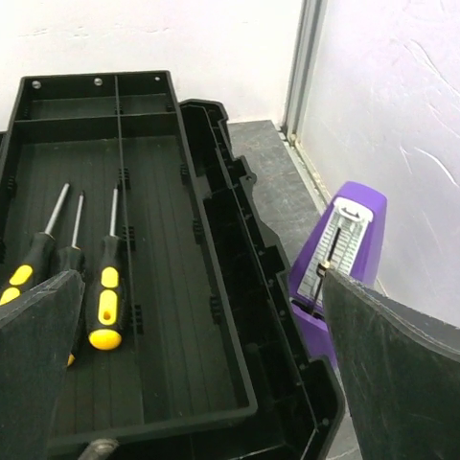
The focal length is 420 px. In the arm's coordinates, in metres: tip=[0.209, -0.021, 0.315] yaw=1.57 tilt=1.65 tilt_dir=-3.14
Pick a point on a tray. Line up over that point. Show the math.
Tray: pixel (165, 387)
Going straight down, the gripper lands at: (204, 403)
Gap right in the image: about -0.022 m
Gap up in the image: about 0.008 m
Image right, in the arm's axes = (cos(yaw), sin(yaw)) = (cos(1.57), sin(1.57)) = (0.001, 1.000)
Image up, in the arm's axes = (-sin(yaw), cos(yaw)) = (-1.000, 0.001)
Move = gap right * image right + gap up * image up = -0.022 * (0.001, 1.000) + 0.008 * (-1.000, 0.001) = (-0.008, -0.022) m
New position = tip + move = (0.209, -0.021) + (-0.008, -0.022) = (0.201, -0.043) m
Length of the move = sqrt((-0.008)^2 + (-0.022)^2) = 0.023 m
Lined up already (within 0.02 m)? 0.023 >= 0.02, so no
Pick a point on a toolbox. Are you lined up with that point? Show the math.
Toolbox: pixel (210, 388)
Going straight down, the gripper lands at: (204, 403)
Gap right in the image: about 0.004 m
Gap up in the image: about 0.009 m
Image right, in the arm's axes = (cos(yaw), sin(yaw)) = (cos(1.57), sin(1.57)) = (0.001, 1.000)
Image up, in the arm's axes = (-sin(yaw), cos(yaw)) = (-1.000, 0.001)
Move = gap right * image right + gap up * image up = 0.004 * (0.001, 1.000) + 0.009 * (-1.000, 0.001) = (-0.009, 0.004) m
New position = tip + move = (0.209, -0.021) + (-0.009, 0.004) = (0.200, -0.017) m
Length of the move = sqrt((-0.009)^2 + 0.004^2) = 0.010 m
Lined up (within 0.02 m)? 0.010 < 0.02, so yes
